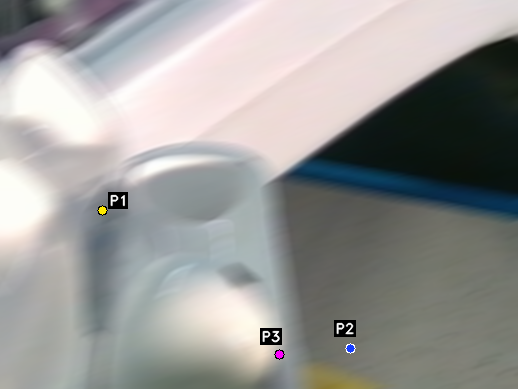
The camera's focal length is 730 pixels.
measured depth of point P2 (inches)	21.2
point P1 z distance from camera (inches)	3.3
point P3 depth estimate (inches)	2.7
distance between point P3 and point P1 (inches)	1.1
